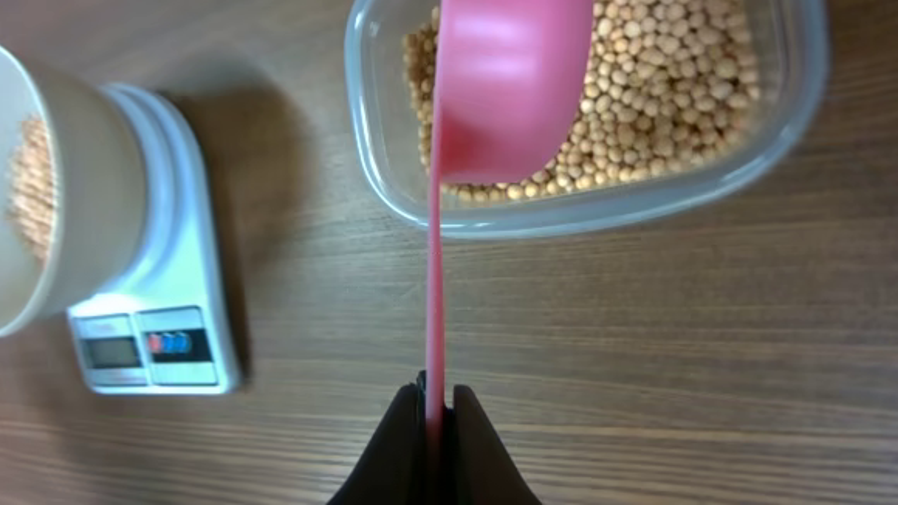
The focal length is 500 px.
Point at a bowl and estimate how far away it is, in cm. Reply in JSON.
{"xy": [11, 288], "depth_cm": 32.9}
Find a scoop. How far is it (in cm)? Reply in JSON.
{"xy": [516, 11], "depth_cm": 11.1}
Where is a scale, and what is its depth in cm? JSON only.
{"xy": [152, 326], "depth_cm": 34.6}
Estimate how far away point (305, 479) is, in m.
0.32
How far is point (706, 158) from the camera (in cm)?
18.2
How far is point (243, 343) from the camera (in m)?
0.34
